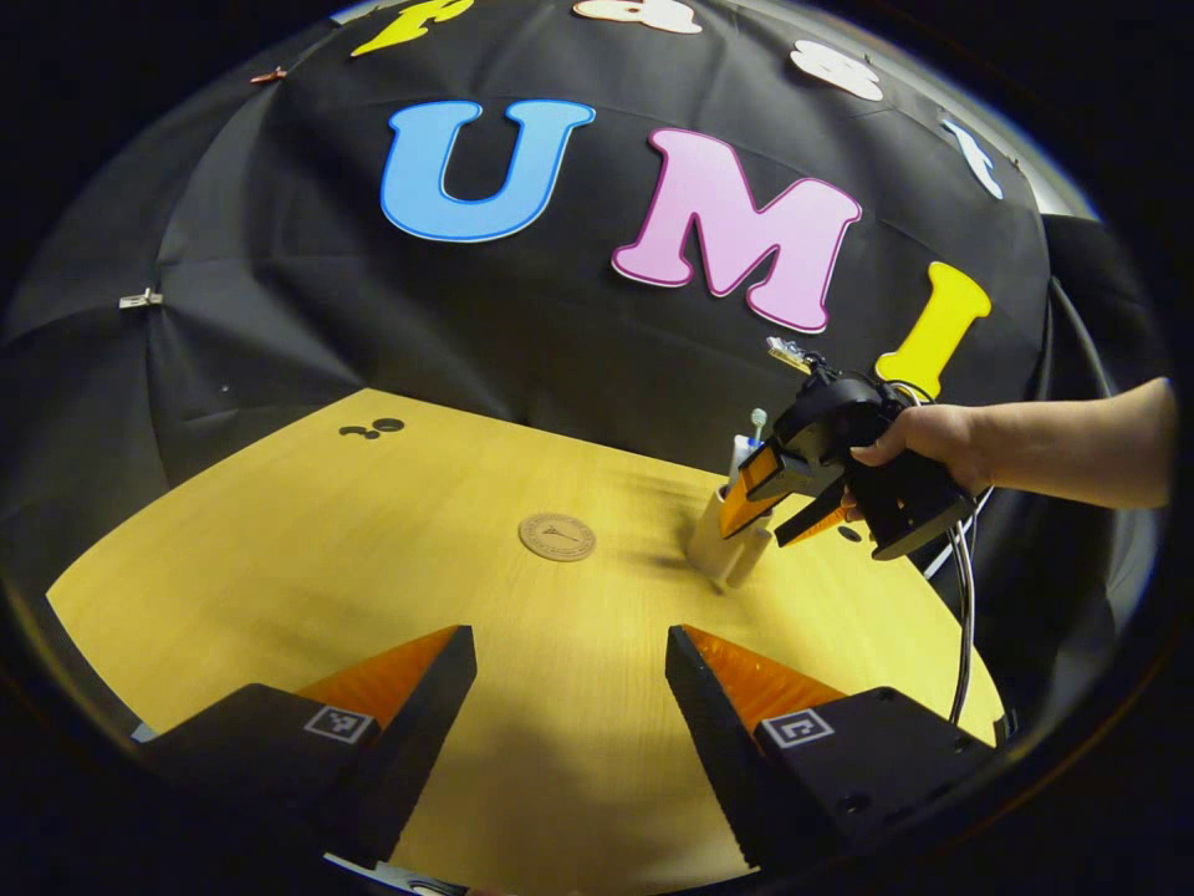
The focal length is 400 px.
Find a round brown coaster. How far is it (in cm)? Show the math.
Location: (557, 536)
Edge pixels: (519, 529), (595, 544)
Apparent size = √((595 − 519)² + (544 − 529)²) = 77 px
Actual size ≈ 8.9 cm
Distance = focal length × actual size ÷ apparent size = 400 × 8.9 ÷ 77 = 46.2 cm
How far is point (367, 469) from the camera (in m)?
0.467
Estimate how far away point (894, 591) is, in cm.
47.1
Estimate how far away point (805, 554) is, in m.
0.522
